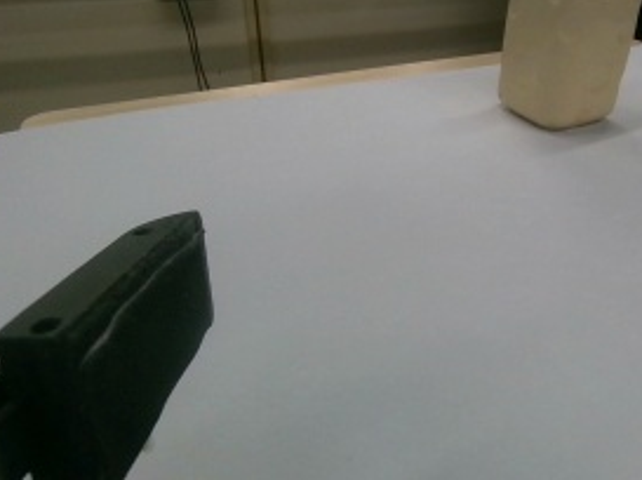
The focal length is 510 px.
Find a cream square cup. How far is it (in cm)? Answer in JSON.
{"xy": [570, 27], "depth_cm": 37.1}
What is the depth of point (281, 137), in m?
0.396
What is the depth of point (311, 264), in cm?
26.8
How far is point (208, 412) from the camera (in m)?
0.192
